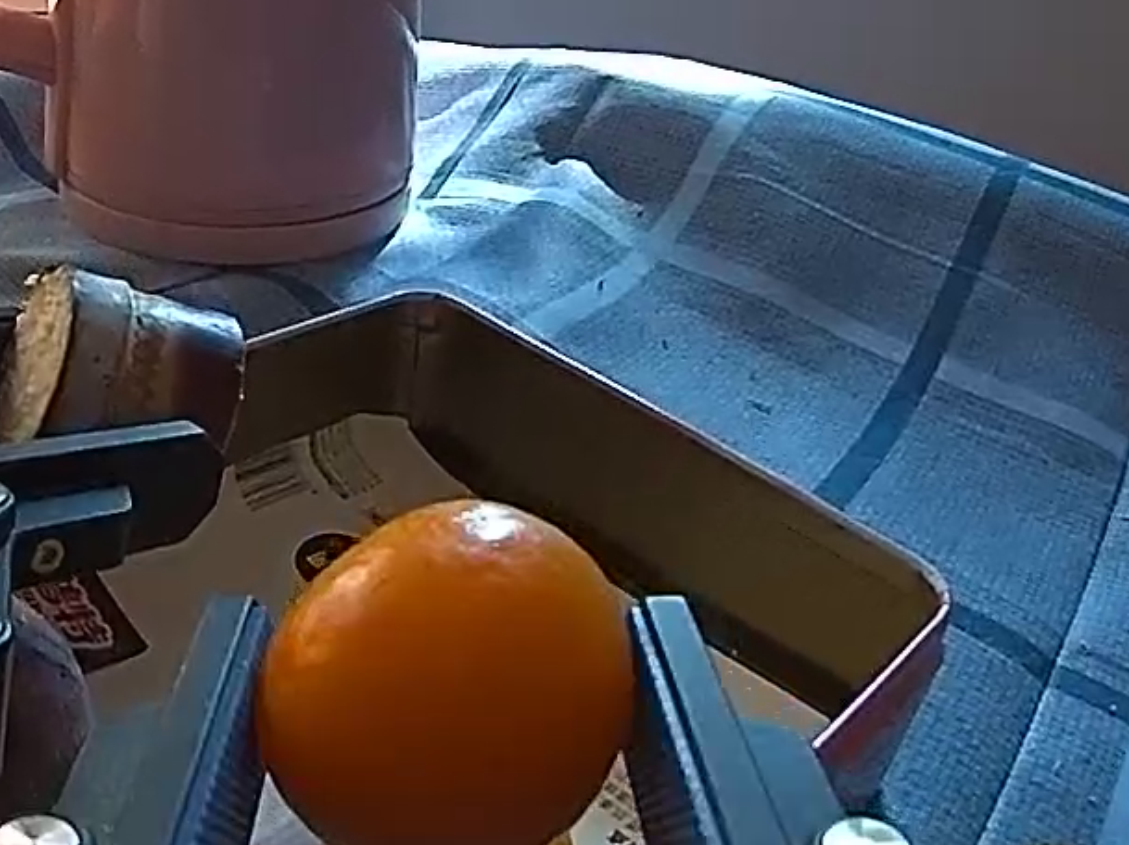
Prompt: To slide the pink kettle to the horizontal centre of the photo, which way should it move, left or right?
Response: Right.

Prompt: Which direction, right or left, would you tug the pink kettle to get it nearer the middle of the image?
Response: Right.

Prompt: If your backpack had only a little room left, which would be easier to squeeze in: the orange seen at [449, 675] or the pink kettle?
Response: The orange.

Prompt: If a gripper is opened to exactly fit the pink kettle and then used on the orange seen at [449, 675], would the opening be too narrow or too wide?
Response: Too wide.

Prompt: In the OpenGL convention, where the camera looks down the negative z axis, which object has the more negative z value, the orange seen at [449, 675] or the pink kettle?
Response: The pink kettle.

